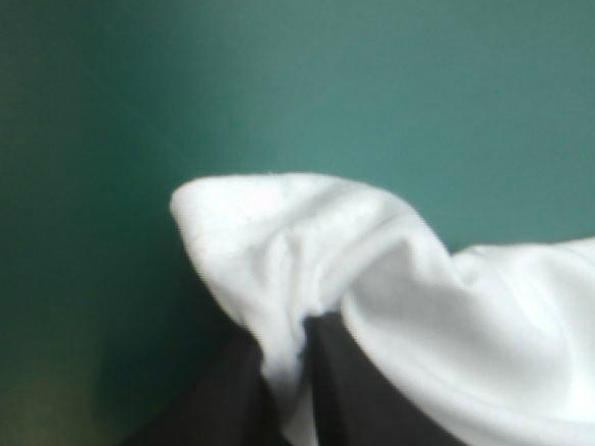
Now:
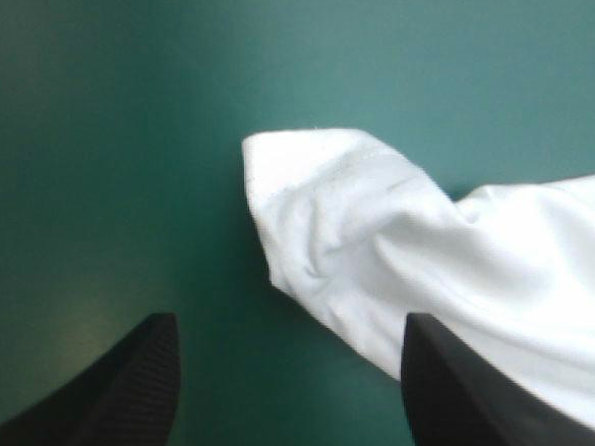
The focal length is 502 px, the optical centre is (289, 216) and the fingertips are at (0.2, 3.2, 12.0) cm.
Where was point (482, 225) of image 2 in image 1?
[481, 289]
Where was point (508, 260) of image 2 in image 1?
[510, 336]
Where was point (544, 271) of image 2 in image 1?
[556, 353]
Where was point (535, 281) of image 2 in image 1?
[545, 367]
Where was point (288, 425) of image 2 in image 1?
out of view
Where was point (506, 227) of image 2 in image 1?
[506, 297]
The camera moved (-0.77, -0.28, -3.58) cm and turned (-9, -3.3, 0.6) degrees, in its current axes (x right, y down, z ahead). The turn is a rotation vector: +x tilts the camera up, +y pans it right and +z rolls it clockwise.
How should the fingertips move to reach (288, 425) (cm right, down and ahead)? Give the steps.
Same point in image 1: out of view, so can't triangulate
Depth ~ 18.4 cm
Right of the camera = (x - centre x) * depth / focal length = (288 - 289) * 18.4 / 502 = 0.0 cm
Down from the camera = (y - centre y) * depth / focal length = (425 - 216) * 18.4 / 502 = 7.7 cm
From the fingertips = (right, down, depth) - fingertips = (0.0, 7.7, 18.4) - (0.2, 3.2, 12.0) = (-0.2, 4.5, 6.4) cm
Between the fingers? no
